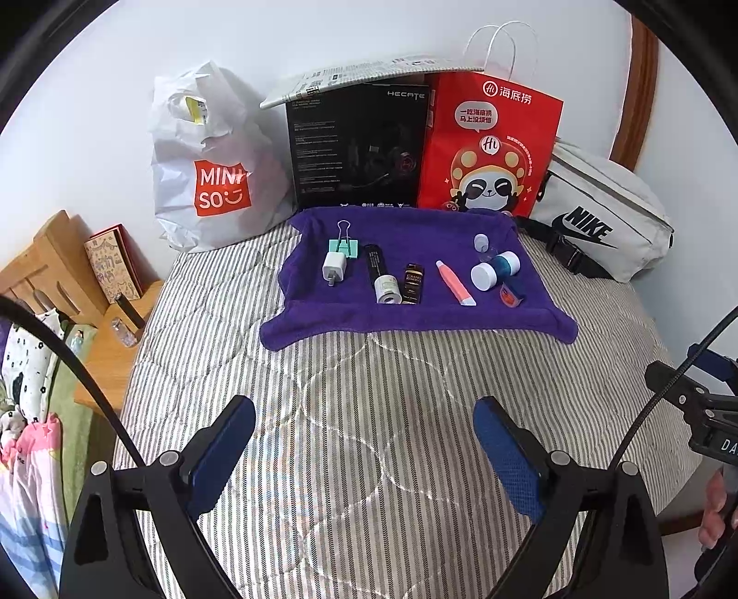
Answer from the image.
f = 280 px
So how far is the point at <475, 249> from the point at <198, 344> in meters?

From the point at <475, 249> to the point at <198, 344> it is 0.425 metres.

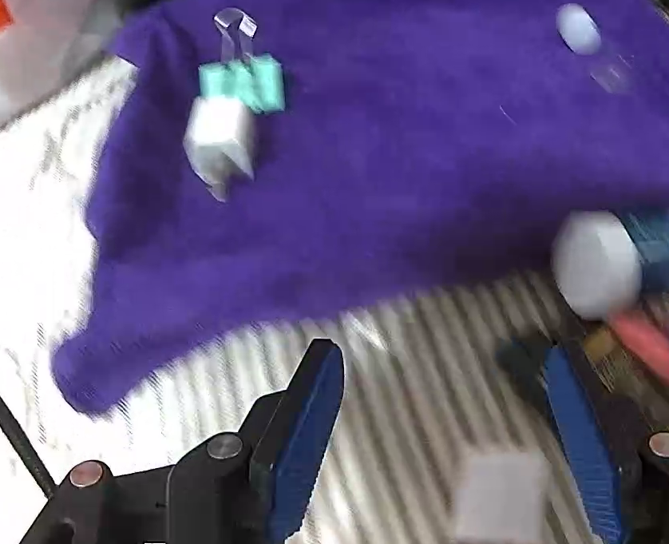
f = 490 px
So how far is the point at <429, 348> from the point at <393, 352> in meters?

From the point at <429, 348> to the point at <393, 352> it is 0.014 metres.

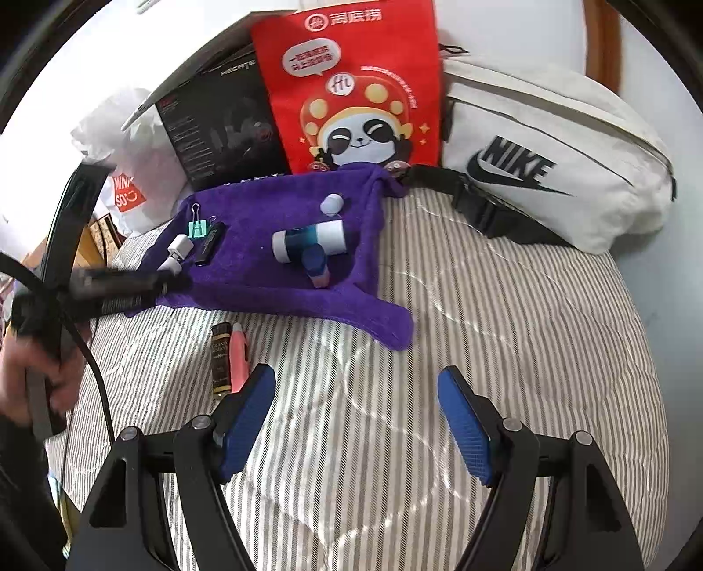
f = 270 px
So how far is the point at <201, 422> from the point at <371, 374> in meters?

From the point at <201, 422> to the point at <371, 374> it is 0.158 metres.

